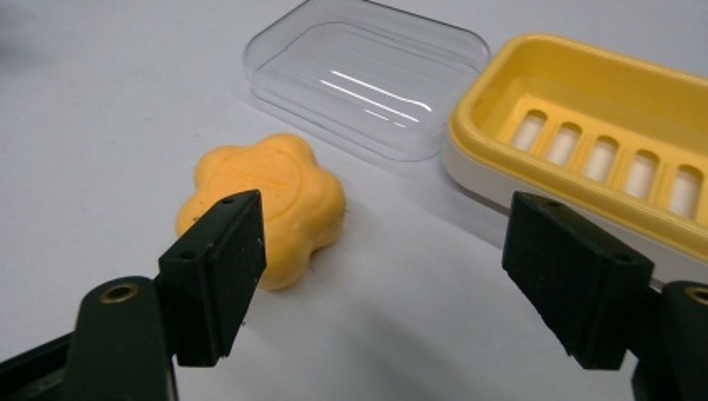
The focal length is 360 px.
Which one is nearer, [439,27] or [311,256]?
[311,256]

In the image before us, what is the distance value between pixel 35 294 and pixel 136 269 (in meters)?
0.04

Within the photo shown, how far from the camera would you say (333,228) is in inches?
5.66

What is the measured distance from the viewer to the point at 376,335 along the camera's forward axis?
0.14 m

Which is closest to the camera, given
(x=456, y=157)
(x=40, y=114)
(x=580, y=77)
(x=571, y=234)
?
(x=571, y=234)

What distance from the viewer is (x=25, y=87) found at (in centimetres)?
23.5

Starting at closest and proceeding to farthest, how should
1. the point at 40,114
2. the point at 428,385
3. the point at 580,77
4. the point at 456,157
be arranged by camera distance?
the point at 428,385 → the point at 456,157 → the point at 580,77 → the point at 40,114

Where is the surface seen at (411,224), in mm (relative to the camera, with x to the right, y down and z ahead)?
(26, 11, 165)

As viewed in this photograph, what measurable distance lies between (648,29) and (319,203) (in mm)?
266

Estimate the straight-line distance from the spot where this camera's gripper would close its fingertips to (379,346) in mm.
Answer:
53

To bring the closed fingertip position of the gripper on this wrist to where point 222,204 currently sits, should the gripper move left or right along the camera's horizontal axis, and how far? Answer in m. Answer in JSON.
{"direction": "left", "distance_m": 0.040}

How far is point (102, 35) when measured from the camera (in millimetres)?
267

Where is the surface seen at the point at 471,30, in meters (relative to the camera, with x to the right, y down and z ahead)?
(0.082, -0.117, 0.250)

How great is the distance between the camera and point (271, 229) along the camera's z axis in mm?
127

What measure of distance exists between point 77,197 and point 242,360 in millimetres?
125

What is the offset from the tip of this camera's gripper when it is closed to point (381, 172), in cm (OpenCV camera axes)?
(0.5, -2.0, 7.0)

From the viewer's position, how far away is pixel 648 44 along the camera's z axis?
235 mm

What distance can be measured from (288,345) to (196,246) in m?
0.08

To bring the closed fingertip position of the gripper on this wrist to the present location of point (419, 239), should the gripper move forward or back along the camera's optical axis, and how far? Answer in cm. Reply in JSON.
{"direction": "forward", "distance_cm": 4.8}

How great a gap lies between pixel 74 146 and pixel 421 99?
0.655ft

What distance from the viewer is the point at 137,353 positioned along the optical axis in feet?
0.17

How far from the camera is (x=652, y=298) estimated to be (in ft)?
0.22

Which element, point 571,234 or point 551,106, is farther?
point 551,106

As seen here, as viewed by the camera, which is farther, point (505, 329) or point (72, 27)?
point (72, 27)

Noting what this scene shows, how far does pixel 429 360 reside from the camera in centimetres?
13.2

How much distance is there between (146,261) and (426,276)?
0.402 ft

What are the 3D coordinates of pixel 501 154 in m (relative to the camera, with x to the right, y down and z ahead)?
(0.057, -0.018, 0.140)
